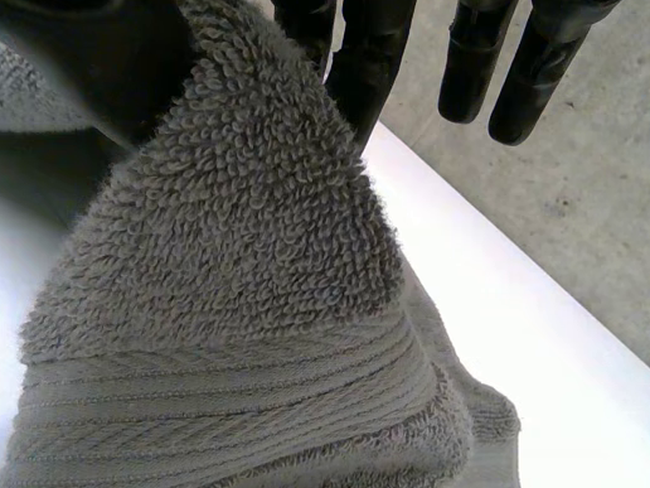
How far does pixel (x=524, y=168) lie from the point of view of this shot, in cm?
Maybe 63.1 cm.
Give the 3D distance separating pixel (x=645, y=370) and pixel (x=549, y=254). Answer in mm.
Roughly 166 mm.
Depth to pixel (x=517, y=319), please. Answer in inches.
That's 18.8 in.
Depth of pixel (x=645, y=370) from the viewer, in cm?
It's roughly 56.1 cm from the lens.
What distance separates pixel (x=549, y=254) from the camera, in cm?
62.5 cm.
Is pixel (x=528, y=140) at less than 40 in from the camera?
yes
